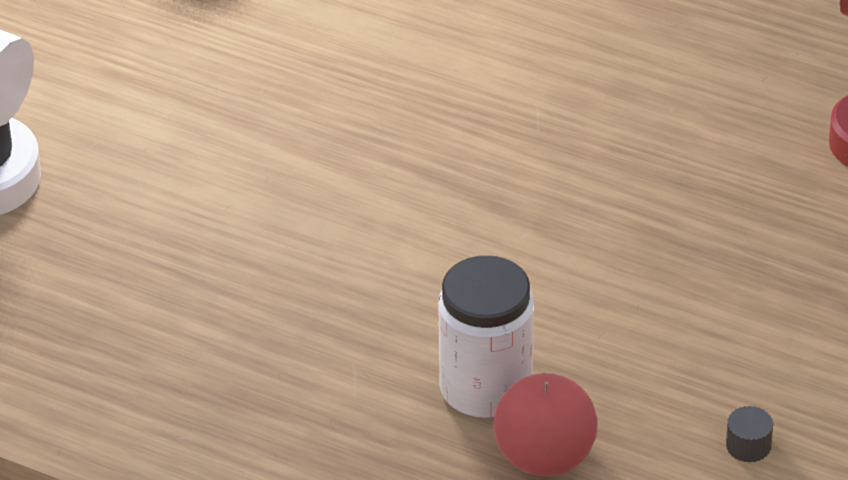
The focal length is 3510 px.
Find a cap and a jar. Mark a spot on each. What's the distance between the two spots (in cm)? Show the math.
Cap: at (749, 434), depth ≈ 272.3 cm
Jar: at (484, 332), depth ≈ 270.3 cm
Offset in the image plane ≈ 22.1 cm
Depth offset = 272.3 - 270.3 = 2.0 cm
Distance = √(offset in the image plane² + depth offset²) = √(22.1² + 2.0²) = 22.2 cm
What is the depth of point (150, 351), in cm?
283.1
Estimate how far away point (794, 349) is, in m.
2.823
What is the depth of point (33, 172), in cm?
294.7
